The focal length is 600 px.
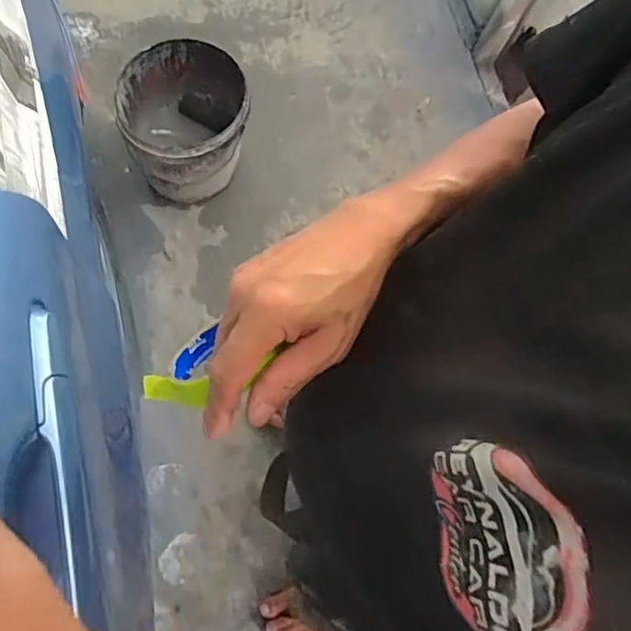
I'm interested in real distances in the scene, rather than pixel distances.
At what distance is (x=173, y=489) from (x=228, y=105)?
91.1 cm

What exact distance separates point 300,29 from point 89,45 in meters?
0.644

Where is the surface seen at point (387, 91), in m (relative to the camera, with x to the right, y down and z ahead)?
(0.199, -0.651, 1.676)

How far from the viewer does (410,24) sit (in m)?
1.773

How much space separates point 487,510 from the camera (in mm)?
262

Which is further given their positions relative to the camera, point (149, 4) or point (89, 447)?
point (149, 4)

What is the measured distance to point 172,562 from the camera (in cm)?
136.2

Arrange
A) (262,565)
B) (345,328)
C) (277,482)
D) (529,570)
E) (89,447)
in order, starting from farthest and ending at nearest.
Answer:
(262,565) → (89,447) → (277,482) → (345,328) → (529,570)

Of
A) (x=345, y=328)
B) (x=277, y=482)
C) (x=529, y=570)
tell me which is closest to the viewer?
(x=529, y=570)

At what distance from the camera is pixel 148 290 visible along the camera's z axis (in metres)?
1.463

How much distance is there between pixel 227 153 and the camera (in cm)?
133.7

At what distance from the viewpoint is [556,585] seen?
0.228 metres

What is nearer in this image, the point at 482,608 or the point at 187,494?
the point at 482,608

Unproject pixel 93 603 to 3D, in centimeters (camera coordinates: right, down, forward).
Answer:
(-45.2, 55.3, 125.3)

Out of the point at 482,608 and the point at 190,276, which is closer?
the point at 482,608

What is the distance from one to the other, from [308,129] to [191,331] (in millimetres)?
646

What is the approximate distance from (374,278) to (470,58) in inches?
63.05

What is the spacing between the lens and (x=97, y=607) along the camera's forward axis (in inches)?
49.73

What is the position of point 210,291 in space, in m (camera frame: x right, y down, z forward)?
(-0.268, -0.068, 1.466)

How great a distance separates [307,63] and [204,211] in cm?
55.9

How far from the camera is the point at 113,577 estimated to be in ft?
4.240

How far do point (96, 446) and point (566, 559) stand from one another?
4.049 feet

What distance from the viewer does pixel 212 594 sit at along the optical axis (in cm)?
138.4
